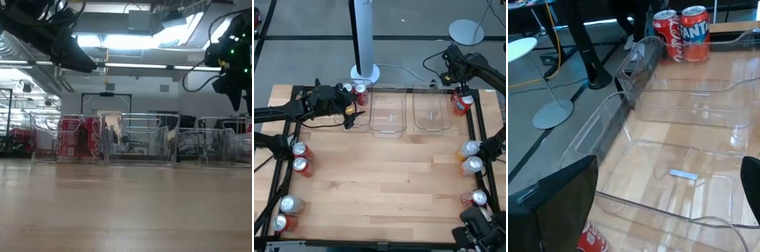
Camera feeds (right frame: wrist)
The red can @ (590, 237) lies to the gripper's left.
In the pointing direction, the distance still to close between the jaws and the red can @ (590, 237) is 3.7 inches.
